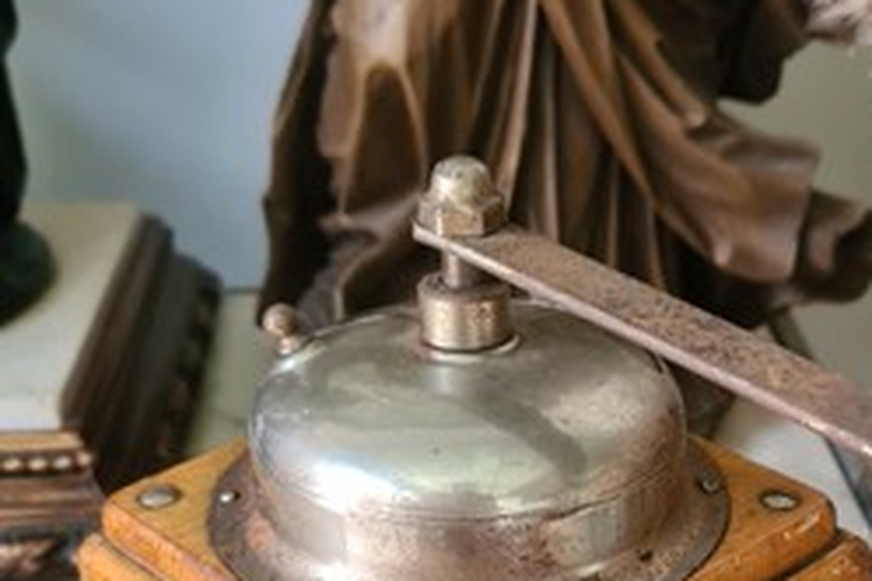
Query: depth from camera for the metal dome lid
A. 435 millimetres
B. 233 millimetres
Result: A
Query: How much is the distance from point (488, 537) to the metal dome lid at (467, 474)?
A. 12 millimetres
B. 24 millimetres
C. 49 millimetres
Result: A
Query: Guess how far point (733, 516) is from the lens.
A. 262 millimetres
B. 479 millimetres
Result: B
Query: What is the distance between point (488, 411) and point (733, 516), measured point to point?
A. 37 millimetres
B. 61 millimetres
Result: B
